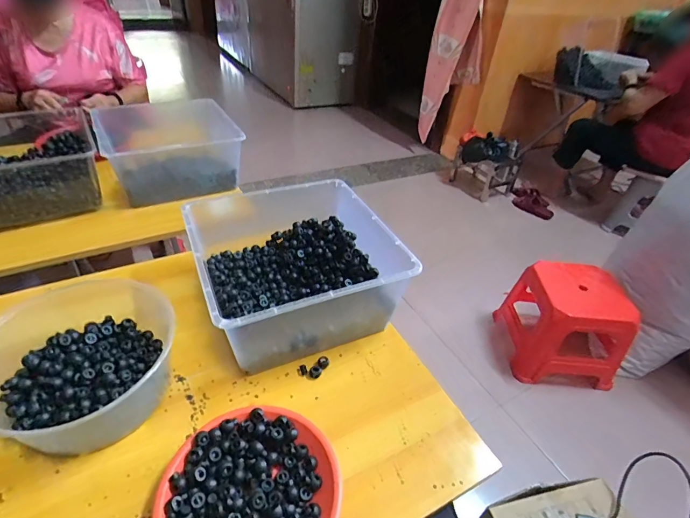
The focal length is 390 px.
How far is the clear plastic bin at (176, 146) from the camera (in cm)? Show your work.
Endpoints: (96, 138), (245, 138)
True size ≈ 35.3 cm
Size in the image = 245 − 96 = 149 px
Depth = focal length × true size / size in the image = 390 × 35.3 / 149 = 92.4 cm
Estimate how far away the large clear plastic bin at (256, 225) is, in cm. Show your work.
Endpoints: (210, 319), (419, 260)
True size ≈ 37.0 cm
Size in the image = √((419 − 210)² + (319 − 260)²) = 217 px
Depth = focal length × true size / size in the image = 390 × 37.0 / 217 = 66.5 cm
